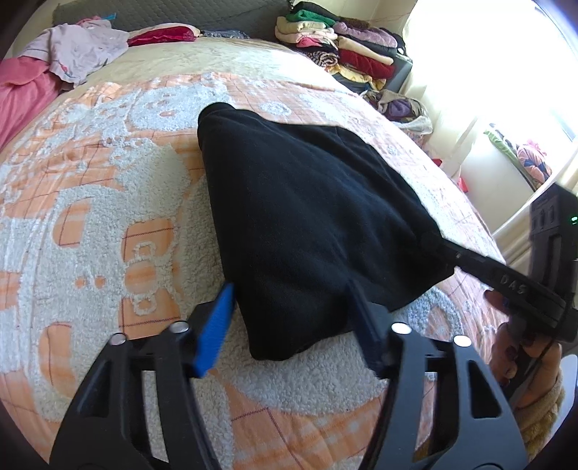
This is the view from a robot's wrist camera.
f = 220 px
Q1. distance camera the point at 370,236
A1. 152 millimetres, roughly.

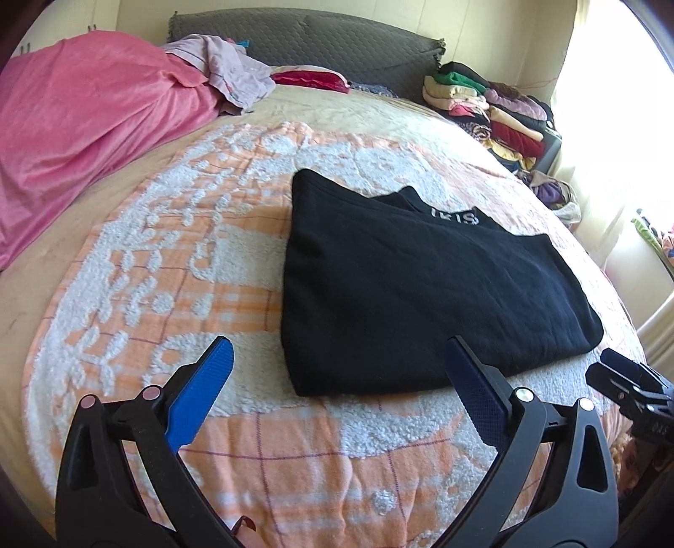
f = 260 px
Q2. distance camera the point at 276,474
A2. 111 millimetres, roughly.

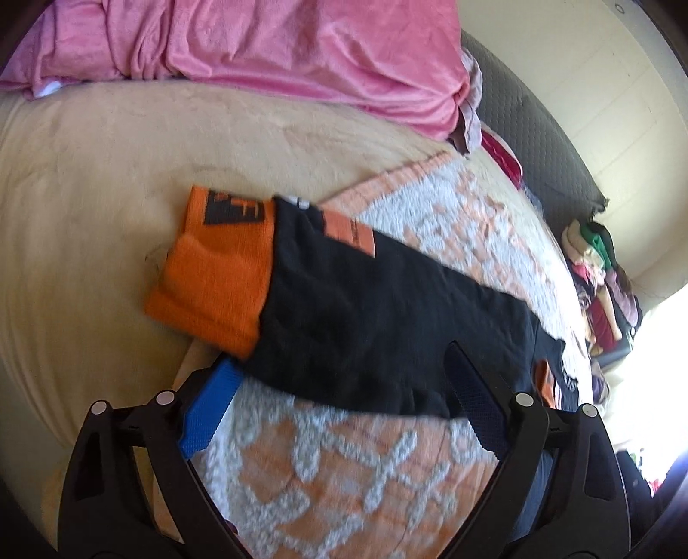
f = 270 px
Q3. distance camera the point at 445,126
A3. 538 millimetres, roughly.

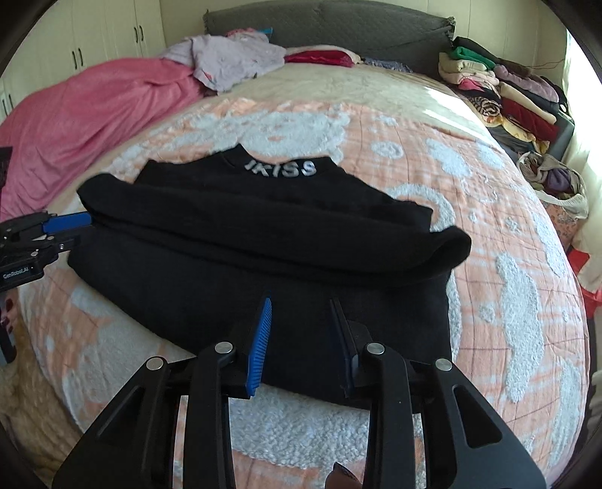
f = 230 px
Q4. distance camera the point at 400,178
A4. 298 millimetres, roughly.

